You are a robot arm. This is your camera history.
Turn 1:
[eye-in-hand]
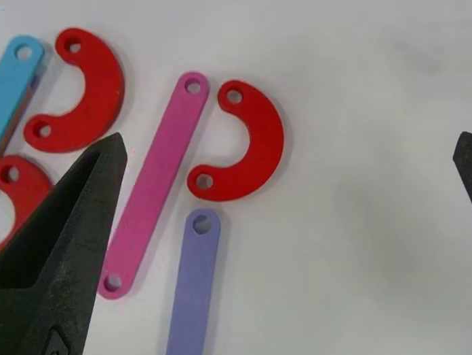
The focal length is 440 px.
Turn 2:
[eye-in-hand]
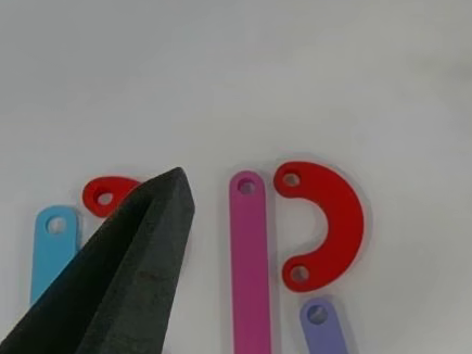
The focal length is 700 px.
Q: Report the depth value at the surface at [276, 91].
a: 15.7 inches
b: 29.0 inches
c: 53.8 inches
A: a
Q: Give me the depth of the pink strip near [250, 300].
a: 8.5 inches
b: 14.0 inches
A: b
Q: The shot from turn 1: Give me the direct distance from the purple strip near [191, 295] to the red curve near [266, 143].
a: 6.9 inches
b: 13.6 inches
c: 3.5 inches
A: c
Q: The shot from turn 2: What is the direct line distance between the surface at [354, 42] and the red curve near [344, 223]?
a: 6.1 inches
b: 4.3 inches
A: b
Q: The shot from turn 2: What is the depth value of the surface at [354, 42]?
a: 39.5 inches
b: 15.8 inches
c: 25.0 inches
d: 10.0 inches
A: b
